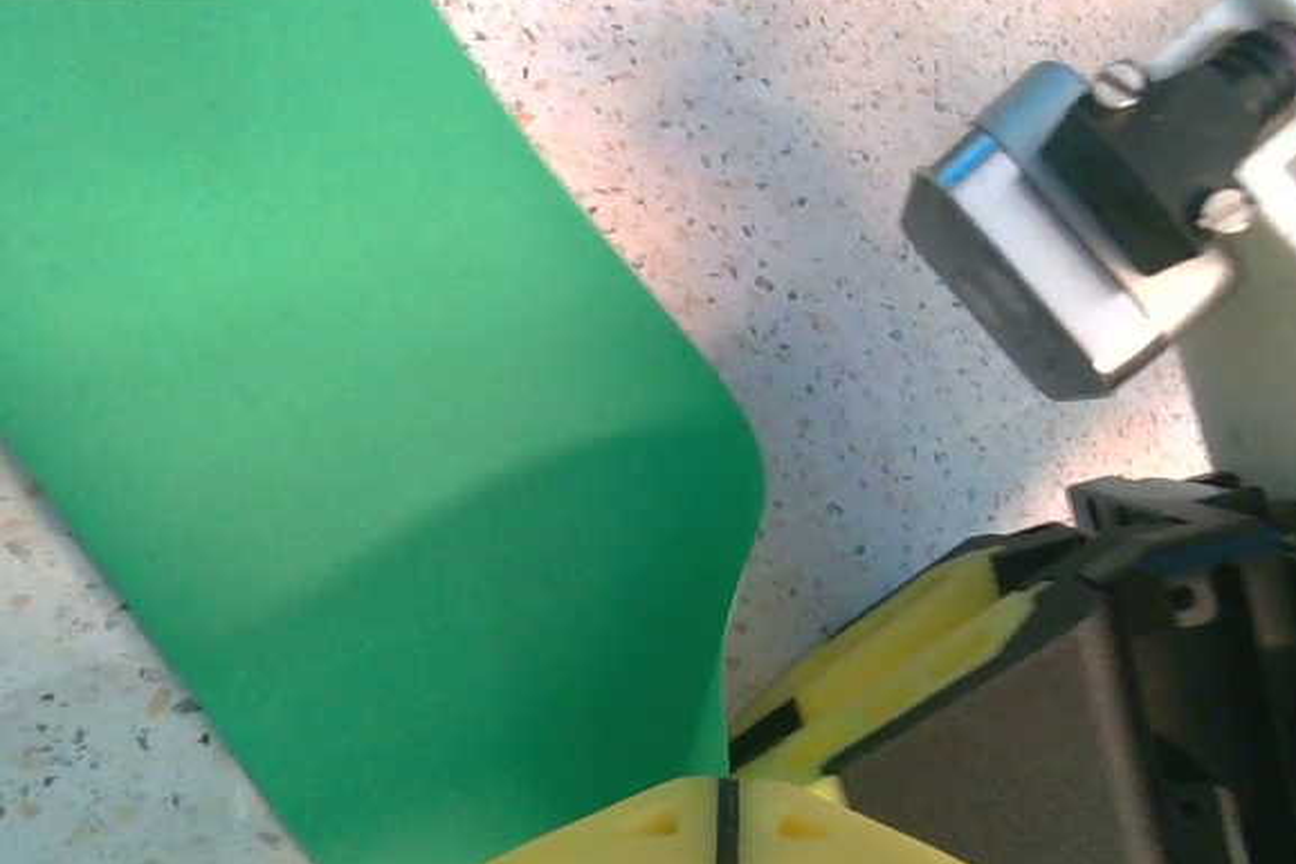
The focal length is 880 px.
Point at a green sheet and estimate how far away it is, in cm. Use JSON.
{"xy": [407, 474], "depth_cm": 13.8}
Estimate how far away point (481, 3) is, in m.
0.17
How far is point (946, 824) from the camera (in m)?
0.10
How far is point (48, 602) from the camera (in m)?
0.11
